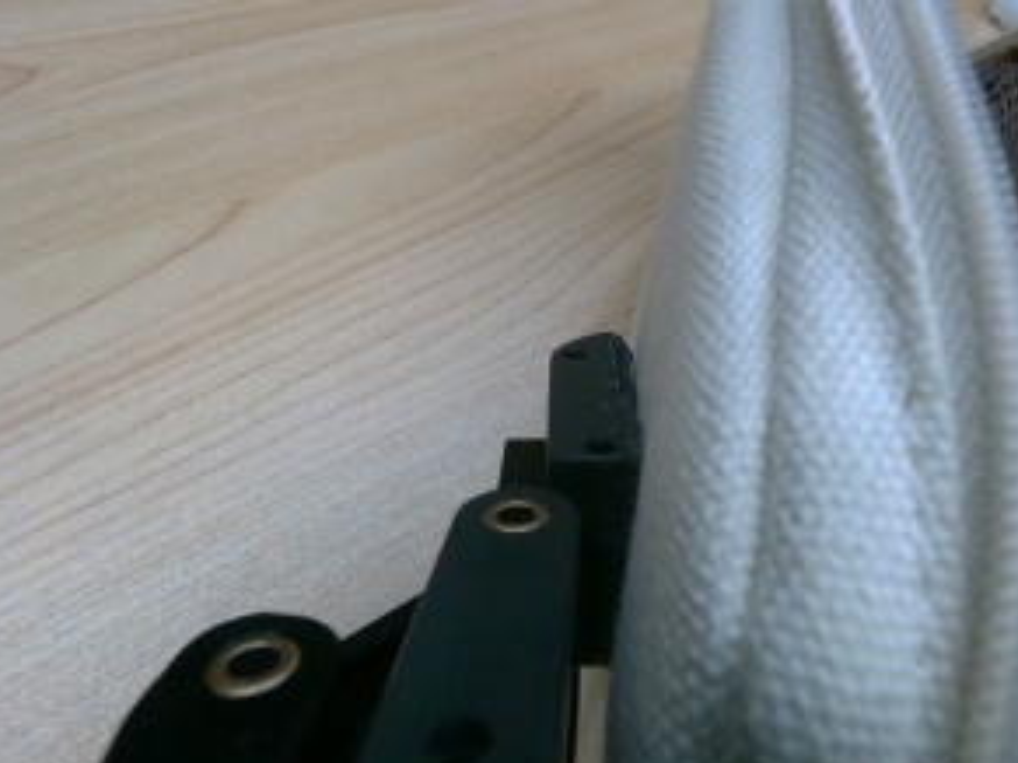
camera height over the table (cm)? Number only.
13.1
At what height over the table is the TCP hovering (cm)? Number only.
4.9
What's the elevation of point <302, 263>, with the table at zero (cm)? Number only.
0.0
